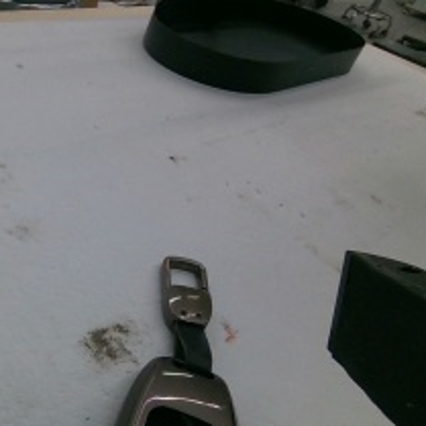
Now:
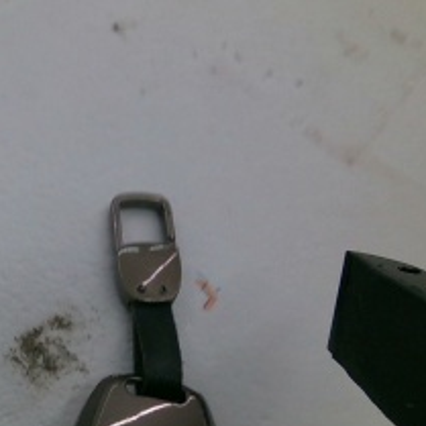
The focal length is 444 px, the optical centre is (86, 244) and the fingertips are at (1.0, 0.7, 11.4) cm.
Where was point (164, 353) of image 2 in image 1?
[199, 351]
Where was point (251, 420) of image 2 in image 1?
[258, 421]
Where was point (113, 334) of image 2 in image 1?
[158, 343]
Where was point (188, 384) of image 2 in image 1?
[215, 372]
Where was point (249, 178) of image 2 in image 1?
[264, 266]
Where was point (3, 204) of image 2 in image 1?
[85, 248]
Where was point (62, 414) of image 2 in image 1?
[117, 387]
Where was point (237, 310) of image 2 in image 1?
[251, 346]
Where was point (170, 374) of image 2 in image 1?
[203, 363]
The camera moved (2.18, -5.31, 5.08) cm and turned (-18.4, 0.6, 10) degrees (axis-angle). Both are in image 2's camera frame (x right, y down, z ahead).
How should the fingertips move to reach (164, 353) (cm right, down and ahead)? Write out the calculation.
Match in image 1: (199, 351)
Lens distortion: small
With the camera's turn undone = (199, 351) rotated by (18.4, -0.6, -10) degrees = (196, 187)
Disparity in y = 187 - 353 = -166 px
Pixels from centre = 187 - 244 = -57 px
Depth = (focal length * move down - pixels from centre * move ahead) / disparity = (444 * (-5.31) - (-57) * 5.08) / (-166) = (-2357.64 - (-289.56)) / (-166) = -2068.08 / (-166) = 12.5 cm
Right of the camera = (x - centre x) * depth / focal length = (164 - 86) * 12.5 / 444 = 2.2 cm
Down from the camera = (y - centre y) * depth / focal length = (353 - 244) * 12.5 / 444 = 3.1 cm
Offset = (right, down, depth) - fingertips = (2.2, 3.1, 12.5) - (1.0, 0.7, 11.4) = (1.2, 2.4, 1.1) cm
Is that point where the fingertips would close? no
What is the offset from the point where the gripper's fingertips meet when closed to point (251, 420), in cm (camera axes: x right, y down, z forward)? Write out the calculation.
Match in image 1: (258, 421)
Lens distortion: small
With the camera's turn undone = (258, 421) rotated by (18.4, -0.6, -10) degrees = (257, 241)
Disparity in y = 241 - 420 = -179 px
Pixels from centre = 241 - 244 = -3 px
Depth = (focal length * move down - pixels from centre * move ahead) / disparity = (444 * (-5.31) - (-3) * 5.08) / (-179) = (-2357.64 - (-15.24)) / (-179) = -2342.4 / (-179) = 13.1 cm
Right of the camera = (x - centre x) * depth / focal length = (251 - 86) * 13.1 / 444 = 4.9 cm
Down from the camera = (y - centre y) * depth / focal length = (420 - 244) * 13.1 / 444 = 5.2 cm
Offset = (right, down, depth) - fingertips = (4.9, 5.2, 13.1) - (1.0, 0.7, 11.4) = (3.9, 4.5, 1.7) cm
Is that point where the fingertips would close? no
